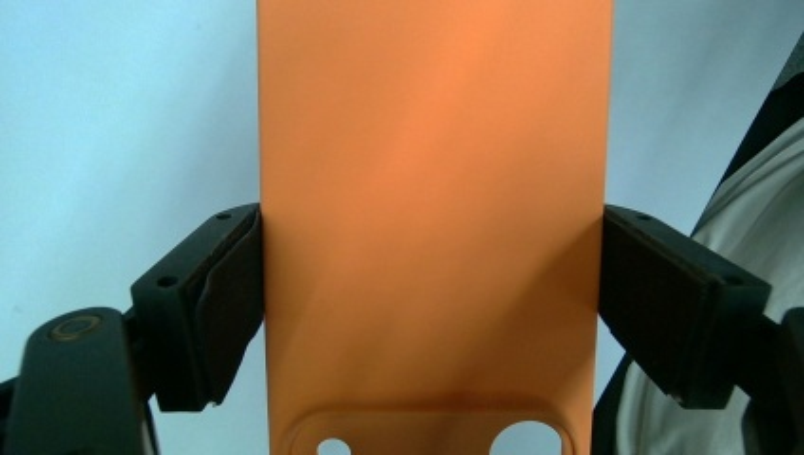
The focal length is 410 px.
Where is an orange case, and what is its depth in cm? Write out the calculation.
Location: (433, 99)
Endpoints: (266, 227), (600, 227)
Span in the image = 600 − 266 = 334 px
Physical span ≈ 6.8 cm
Distance from the camera = focal length × physical span ÷ span in the image = 410 × 6.8 ÷ 334 = 8.3 cm
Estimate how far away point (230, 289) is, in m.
0.07
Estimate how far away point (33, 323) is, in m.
0.19
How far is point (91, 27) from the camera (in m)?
0.18
